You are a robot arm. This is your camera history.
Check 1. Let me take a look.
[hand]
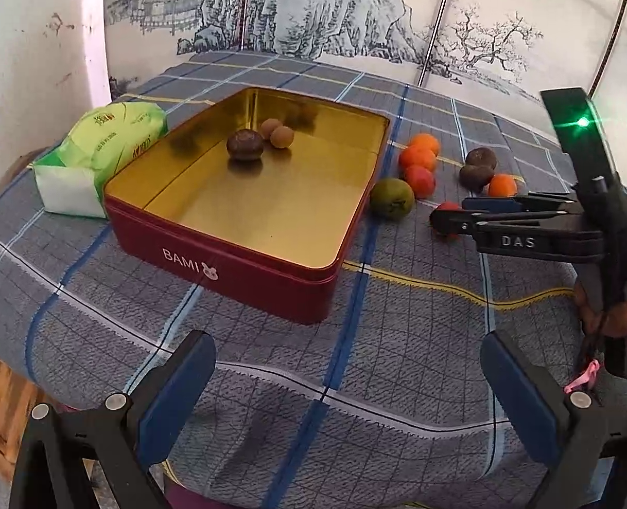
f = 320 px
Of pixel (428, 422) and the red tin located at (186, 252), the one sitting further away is the red tin located at (186, 252).
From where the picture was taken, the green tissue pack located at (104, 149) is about 0.212m away.
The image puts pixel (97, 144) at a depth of 0.209m.
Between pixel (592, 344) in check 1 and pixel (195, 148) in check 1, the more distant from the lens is pixel (195, 148) in check 1.
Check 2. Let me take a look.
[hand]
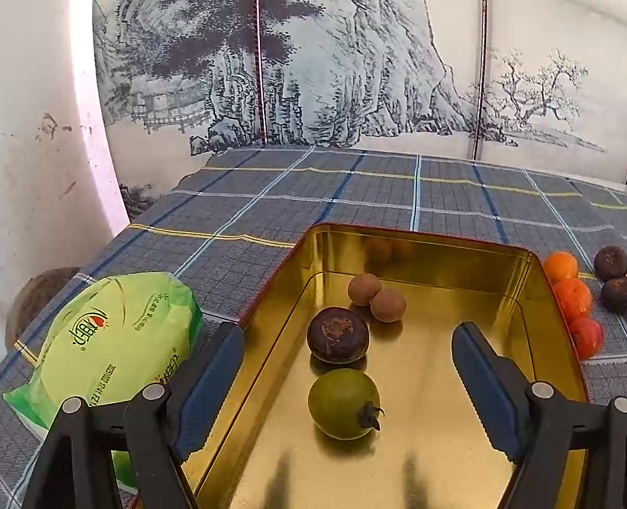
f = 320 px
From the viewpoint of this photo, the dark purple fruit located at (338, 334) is 0.183m away.
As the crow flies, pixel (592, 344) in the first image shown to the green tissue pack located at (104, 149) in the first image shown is 0.407m.
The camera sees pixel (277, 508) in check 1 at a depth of 0.125m.
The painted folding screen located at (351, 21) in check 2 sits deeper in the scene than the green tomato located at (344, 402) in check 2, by 0.381m.
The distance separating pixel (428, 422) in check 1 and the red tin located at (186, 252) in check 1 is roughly 0.172m.
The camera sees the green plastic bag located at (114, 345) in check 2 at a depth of 0.135m.
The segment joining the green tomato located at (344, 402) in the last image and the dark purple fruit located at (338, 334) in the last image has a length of 0.053m.
